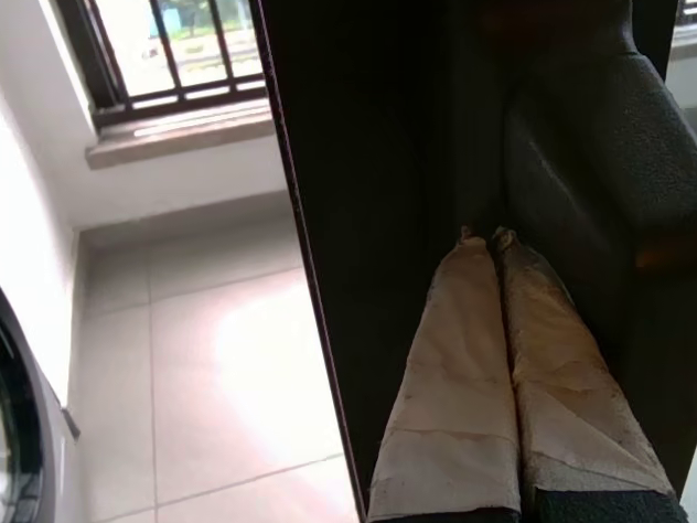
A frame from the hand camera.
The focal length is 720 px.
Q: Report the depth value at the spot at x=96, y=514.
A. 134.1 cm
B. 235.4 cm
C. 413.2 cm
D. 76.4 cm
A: A.
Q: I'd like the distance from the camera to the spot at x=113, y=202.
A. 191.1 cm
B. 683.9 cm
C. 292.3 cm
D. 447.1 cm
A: A.
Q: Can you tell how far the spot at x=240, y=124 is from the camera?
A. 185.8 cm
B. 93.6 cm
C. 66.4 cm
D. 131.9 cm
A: A.
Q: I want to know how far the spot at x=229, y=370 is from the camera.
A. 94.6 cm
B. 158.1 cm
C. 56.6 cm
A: B.
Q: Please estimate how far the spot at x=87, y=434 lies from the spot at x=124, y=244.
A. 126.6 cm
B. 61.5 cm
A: B.
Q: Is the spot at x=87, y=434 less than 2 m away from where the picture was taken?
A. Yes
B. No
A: A.
